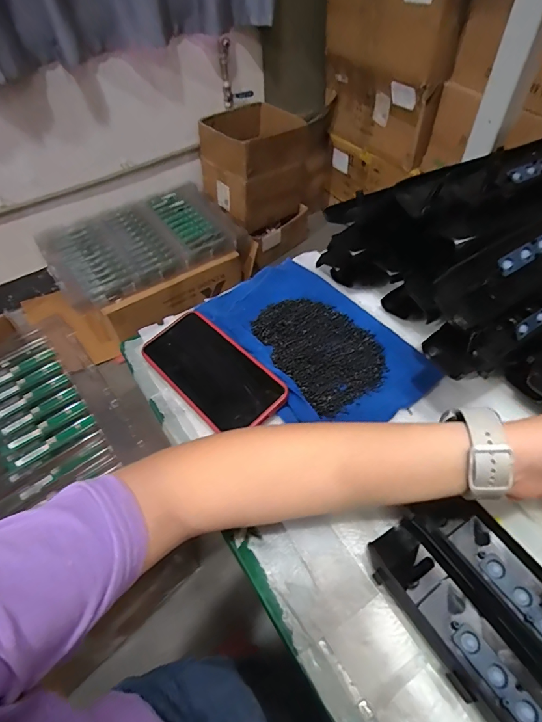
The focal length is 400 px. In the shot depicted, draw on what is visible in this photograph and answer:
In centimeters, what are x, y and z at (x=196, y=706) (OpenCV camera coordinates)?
(-7.2, 33.8, 39.6)

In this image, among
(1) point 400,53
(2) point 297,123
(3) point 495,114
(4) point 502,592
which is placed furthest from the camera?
(2) point 297,123

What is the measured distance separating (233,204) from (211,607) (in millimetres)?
1361

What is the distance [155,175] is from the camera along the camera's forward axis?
1.586 metres

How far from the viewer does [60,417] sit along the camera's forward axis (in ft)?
2.223

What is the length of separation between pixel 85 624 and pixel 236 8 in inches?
66.40

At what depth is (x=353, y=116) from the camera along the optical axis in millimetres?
1581

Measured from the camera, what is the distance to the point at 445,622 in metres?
0.280

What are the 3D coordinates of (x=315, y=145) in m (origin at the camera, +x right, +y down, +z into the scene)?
(0.189, -0.920, 1.723)

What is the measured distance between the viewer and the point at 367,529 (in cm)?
32.5

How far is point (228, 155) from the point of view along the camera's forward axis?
1534 mm

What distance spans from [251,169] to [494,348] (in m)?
1.335

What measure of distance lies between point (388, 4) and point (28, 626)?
5.339ft

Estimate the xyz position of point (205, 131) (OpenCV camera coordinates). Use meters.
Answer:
(-0.235, -0.830, 1.465)

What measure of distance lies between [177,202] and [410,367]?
1.483m

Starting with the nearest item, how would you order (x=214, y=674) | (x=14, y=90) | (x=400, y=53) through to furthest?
(x=214, y=674) < (x=14, y=90) < (x=400, y=53)

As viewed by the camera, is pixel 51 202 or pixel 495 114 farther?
pixel 51 202

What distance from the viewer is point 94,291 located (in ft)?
4.252

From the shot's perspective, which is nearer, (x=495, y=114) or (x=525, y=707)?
(x=525, y=707)

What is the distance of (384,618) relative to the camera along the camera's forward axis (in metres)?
0.287

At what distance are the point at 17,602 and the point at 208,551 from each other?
0.940m

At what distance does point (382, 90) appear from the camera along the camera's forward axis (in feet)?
4.569

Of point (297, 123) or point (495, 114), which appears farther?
point (297, 123)
